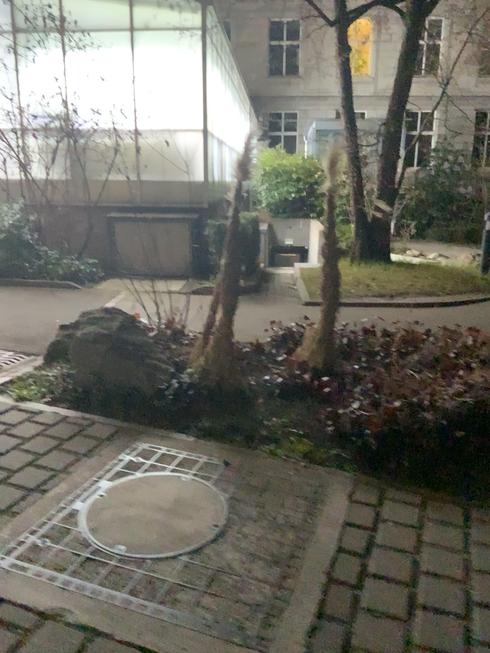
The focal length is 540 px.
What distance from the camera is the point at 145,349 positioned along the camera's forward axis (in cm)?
386

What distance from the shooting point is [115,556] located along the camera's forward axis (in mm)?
2197

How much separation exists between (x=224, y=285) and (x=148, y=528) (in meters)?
1.71

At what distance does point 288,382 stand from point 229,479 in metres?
1.31

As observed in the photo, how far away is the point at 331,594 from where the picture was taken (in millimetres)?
2062

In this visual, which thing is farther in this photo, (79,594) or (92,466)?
(92,466)

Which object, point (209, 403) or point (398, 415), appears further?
point (209, 403)

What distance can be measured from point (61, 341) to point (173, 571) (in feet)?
9.01

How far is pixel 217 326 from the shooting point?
370 centimetres

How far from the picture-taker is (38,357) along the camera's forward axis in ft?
14.7

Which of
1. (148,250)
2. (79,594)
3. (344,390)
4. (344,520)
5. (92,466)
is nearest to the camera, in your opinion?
(79,594)

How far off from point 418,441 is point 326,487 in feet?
2.22

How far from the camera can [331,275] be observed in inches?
160

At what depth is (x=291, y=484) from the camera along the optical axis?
9.20 ft

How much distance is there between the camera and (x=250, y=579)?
6.93ft

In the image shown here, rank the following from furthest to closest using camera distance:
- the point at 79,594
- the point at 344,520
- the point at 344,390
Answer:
1. the point at 344,390
2. the point at 344,520
3. the point at 79,594

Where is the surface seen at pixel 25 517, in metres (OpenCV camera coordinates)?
(-0.97, 0.88, 2.41)

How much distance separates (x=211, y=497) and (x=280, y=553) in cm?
50

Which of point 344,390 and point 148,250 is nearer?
point 344,390

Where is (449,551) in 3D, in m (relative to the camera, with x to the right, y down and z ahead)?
(0.89, 1.01, 2.36)

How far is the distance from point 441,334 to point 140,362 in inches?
98.6

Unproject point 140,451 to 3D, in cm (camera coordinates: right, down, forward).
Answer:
(-58, 75, 307)

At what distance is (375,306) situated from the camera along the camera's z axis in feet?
16.0
